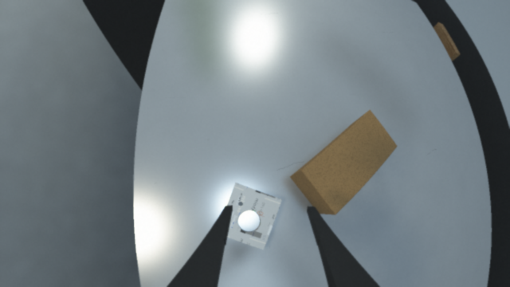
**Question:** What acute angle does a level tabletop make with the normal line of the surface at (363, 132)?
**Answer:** 90°

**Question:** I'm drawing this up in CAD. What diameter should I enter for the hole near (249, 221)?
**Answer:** 0.03 m

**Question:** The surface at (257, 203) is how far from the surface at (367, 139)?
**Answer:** 0.17 m

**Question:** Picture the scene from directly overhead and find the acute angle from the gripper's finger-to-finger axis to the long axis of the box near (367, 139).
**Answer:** 39°

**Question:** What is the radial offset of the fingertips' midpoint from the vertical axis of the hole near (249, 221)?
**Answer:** 0.02 m

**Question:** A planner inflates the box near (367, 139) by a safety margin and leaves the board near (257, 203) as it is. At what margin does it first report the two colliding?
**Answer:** 0.03 m

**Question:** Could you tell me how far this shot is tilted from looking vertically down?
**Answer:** 17°

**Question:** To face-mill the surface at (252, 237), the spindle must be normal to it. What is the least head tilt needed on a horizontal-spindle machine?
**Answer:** 90°

